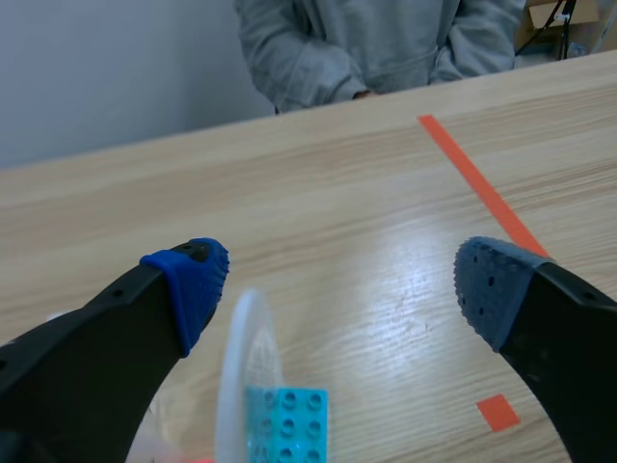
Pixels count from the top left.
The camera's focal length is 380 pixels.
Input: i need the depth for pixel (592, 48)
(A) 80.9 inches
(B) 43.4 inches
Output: (A)
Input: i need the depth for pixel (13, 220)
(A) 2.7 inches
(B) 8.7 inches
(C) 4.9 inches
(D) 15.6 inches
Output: (D)
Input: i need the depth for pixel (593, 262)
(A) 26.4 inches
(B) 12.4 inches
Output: (B)
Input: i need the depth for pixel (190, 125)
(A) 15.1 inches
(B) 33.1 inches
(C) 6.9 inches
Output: (B)
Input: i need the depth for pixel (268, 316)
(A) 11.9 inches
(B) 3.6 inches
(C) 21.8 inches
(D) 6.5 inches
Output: (A)
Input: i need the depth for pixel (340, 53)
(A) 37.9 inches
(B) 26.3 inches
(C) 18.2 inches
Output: (B)
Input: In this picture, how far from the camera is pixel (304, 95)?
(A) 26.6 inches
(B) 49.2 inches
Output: (A)
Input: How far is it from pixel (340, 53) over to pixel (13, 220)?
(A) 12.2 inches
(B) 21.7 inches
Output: (B)
